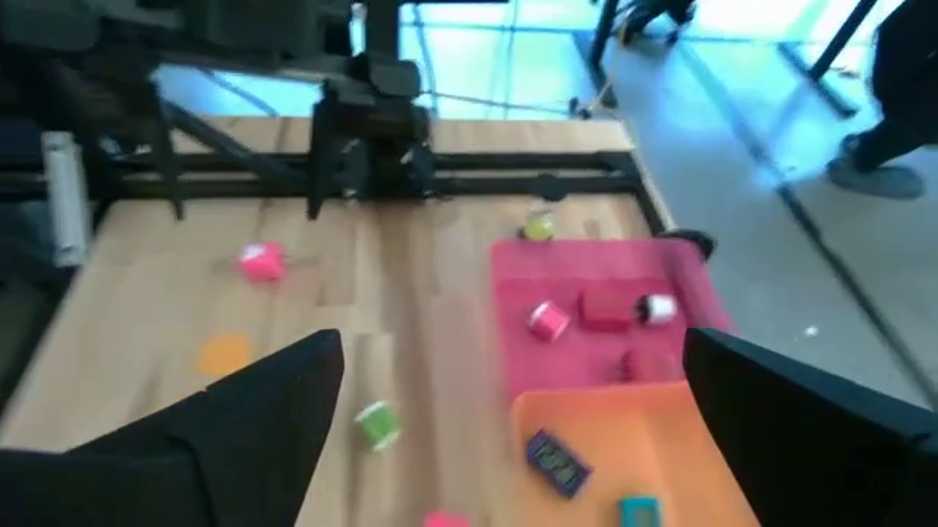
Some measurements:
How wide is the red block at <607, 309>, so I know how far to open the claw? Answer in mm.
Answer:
About 64 mm across.
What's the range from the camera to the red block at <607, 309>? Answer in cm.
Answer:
Roughly 55.7 cm.
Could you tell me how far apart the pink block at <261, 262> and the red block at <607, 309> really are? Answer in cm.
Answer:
Looks like 40.6 cm.
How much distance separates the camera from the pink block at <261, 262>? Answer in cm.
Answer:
Maybe 54.8 cm.
